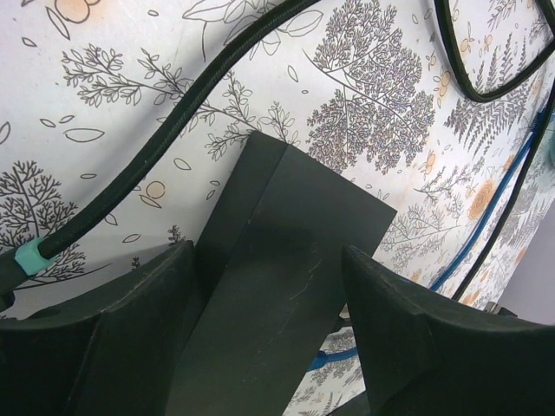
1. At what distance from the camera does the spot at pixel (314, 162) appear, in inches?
5.5
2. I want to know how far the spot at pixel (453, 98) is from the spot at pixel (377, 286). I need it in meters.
0.202
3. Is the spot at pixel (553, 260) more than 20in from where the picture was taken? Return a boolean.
true
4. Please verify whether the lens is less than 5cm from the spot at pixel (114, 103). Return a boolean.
false
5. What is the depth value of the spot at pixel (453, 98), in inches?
9.5
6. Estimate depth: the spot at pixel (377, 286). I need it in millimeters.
100
